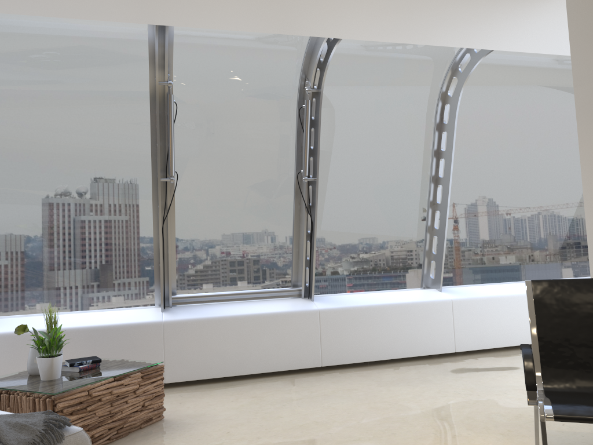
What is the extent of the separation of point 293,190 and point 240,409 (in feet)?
7.70

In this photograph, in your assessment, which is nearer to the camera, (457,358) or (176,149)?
(176,149)

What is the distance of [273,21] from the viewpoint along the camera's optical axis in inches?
149

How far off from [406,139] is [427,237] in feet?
3.85

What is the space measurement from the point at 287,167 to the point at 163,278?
172cm

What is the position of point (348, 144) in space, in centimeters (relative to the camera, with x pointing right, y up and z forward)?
(56, 84, 553)

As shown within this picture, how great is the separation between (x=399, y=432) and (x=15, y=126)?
4116 millimetres

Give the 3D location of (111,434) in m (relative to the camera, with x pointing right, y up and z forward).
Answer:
(-1.22, -1.40, 3.38)

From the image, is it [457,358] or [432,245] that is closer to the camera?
[457,358]

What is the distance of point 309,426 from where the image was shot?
352 centimetres

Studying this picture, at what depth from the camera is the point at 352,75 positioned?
5269mm

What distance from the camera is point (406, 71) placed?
5.38 m

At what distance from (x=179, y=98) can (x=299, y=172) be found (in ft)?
4.52

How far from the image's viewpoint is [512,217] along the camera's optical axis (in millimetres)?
6295

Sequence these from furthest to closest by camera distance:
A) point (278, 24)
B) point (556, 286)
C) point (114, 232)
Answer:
point (114, 232), point (278, 24), point (556, 286)

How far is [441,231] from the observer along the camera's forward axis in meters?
5.79

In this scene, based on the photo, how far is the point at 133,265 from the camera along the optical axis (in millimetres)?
5170

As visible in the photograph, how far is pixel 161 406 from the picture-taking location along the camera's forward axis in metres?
3.84

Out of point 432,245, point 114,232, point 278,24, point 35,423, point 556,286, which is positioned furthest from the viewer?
point 432,245

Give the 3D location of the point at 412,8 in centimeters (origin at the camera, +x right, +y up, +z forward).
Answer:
(83, 154, 370)

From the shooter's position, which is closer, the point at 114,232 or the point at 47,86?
the point at 47,86

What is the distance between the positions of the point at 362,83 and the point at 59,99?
295cm

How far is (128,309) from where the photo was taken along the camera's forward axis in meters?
5.06
